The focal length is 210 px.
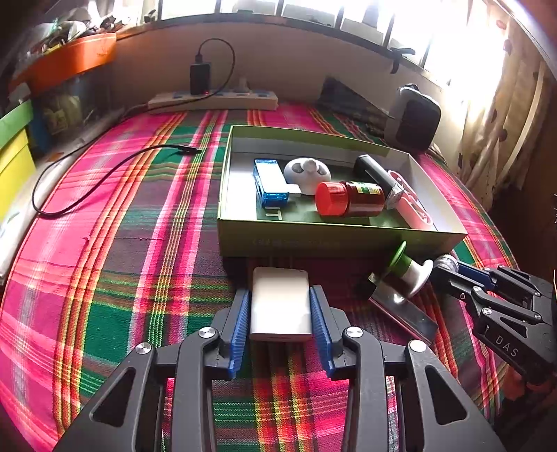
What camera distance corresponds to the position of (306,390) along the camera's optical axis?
97 millimetres

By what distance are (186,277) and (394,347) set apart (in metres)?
0.125

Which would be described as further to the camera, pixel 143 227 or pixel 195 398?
pixel 143 227

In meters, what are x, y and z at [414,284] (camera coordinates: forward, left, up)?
(0.129, -0.097, -0.035)

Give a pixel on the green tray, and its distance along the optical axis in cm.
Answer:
(313, 239), 13.6 cm

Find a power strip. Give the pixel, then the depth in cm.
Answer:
(212, 101), 33.2 cm

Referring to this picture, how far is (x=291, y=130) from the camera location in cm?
22.0

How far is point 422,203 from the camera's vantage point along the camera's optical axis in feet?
0.765

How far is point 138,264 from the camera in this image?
0.425 feet

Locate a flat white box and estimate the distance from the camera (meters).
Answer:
[280,303], 0.109 meters

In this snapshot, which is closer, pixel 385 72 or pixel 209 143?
pixel 209 143

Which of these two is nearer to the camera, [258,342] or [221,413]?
[221,413]

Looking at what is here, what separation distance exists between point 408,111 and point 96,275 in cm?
49.5

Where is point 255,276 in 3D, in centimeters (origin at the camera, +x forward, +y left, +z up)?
(12.1, 1.3, -2.3)

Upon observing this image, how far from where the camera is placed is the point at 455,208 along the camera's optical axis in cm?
26.2

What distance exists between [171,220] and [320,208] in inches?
4.84

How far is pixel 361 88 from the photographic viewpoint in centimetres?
42.4

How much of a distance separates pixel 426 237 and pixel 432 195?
4.09 inches

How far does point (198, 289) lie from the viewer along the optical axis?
4.99 inches

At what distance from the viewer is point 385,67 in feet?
1.230
